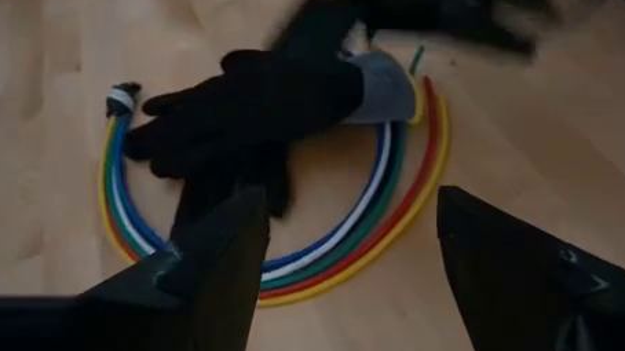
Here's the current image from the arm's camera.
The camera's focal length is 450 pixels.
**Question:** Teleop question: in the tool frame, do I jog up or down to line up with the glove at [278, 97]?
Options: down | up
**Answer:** down

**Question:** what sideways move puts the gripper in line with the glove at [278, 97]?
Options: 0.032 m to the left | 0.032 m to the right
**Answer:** 0.032 m to the left

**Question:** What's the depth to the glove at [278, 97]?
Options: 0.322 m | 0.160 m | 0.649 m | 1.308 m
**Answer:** 0.322 m

